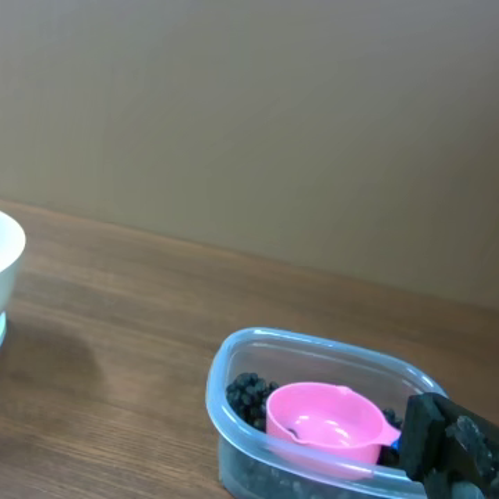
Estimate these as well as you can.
In image space, the end effector points at the pink scoop after moving down.
The camera sees the pink scoop at a depth of 310 mm.
Horizontally, the pink scoop is offset from the gripper to the right.
